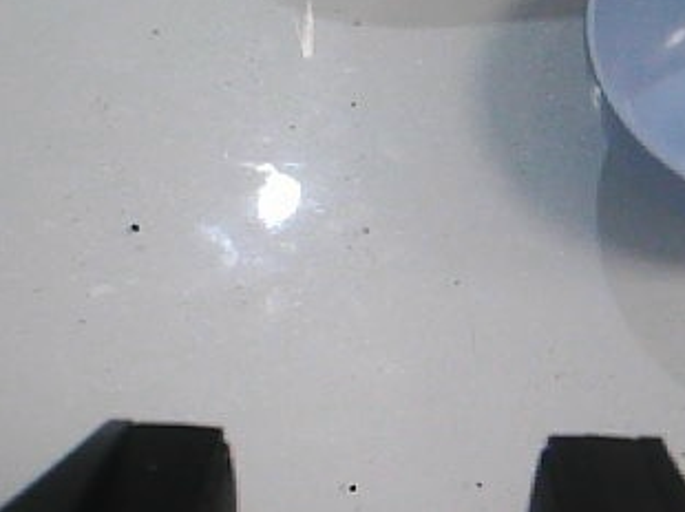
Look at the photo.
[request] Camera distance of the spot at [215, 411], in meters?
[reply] 0.338 m
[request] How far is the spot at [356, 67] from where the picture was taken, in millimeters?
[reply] 397 mm
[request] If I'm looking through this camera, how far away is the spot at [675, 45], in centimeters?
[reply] 38.4 cm
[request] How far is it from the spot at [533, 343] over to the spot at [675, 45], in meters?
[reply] 0.126 m
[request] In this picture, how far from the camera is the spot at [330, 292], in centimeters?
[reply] 35.5 cm
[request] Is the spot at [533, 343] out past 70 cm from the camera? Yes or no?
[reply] no
